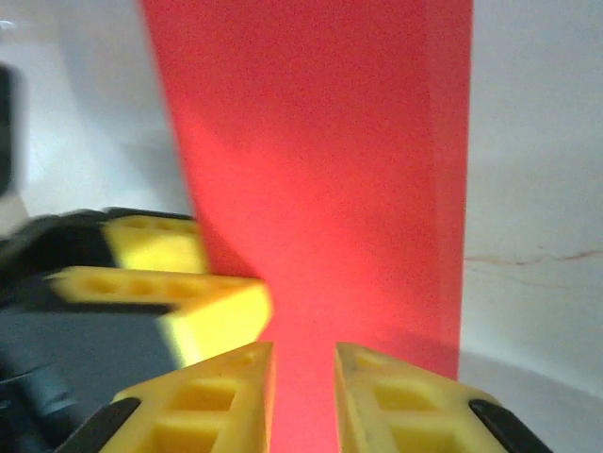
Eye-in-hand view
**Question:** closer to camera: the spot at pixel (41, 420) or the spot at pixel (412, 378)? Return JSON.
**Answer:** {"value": "spot at pixel (412, 378)"}

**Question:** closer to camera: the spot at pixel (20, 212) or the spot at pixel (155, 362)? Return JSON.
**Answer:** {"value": "spot at pixel (155, 362)"}

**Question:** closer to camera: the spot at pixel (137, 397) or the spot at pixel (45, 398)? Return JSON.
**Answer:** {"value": "spot at pixel (137, 397)"}

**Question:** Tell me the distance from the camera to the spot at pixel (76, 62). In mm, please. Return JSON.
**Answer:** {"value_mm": 219}

